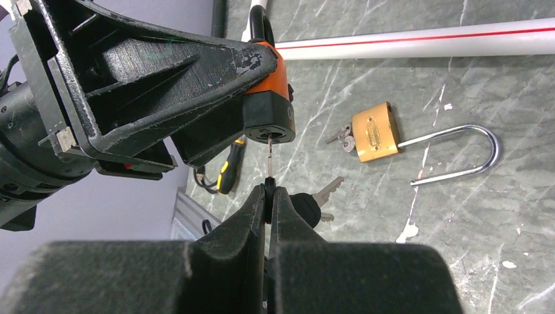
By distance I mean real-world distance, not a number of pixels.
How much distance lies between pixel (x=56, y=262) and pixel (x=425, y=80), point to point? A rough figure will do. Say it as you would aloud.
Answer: twelve inches
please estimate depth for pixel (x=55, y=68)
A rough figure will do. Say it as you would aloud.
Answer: five inches
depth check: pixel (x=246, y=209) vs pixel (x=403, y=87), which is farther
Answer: pixel (x=403, y=87)
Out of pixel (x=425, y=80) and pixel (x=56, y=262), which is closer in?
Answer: pixel (x=56, y=262)
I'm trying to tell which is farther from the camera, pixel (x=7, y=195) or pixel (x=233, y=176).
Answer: pixel (x=233, y=176)
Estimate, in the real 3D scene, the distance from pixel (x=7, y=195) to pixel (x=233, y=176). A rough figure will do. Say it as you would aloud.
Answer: fourteen inches
